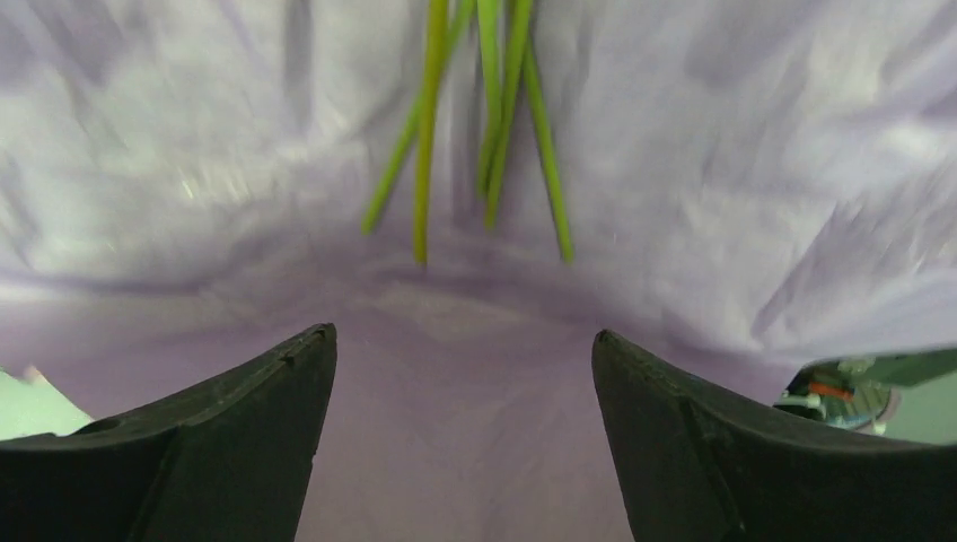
How far from the camera would you say the lilac paper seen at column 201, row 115 is?
A: 11.8 cm
B: 18.7 cm
Answer: B: 18.7 cm
how much left or right till im lined up with the lilac paper
A: right by 10.2 cm
B: left by 10.2 cm
Answer: B: left by 10.2 cm
